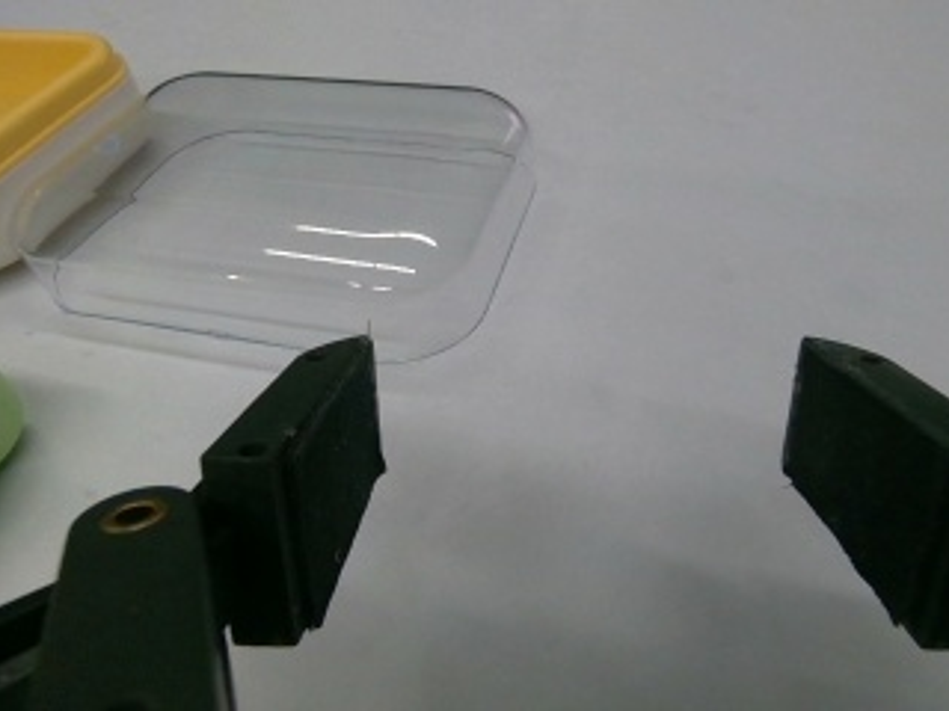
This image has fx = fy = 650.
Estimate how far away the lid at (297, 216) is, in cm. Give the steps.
Physical span ≈ 13.9 cm
Endpoints: (26, 200), (518, 229)
Apparent span = √((518 − 26)² + (229 − 200)²) = 493 px
Distance = focal length × physical span ÷ apparent span = 650 × 13.9 ÷ 493 = 18.3 cm
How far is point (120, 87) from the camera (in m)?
0.20
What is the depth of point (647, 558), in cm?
12.2
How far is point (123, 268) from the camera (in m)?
0.19
